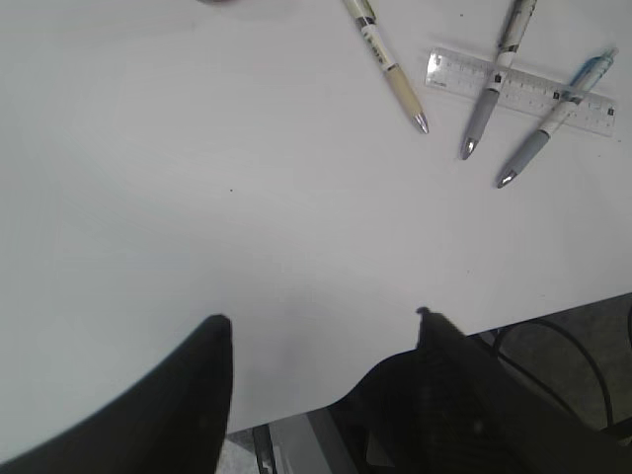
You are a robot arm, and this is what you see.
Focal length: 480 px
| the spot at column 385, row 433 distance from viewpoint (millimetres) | 664 |
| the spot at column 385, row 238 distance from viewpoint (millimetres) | 367 |
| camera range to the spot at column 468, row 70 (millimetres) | 371 |
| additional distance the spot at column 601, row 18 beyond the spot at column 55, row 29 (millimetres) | 77 |
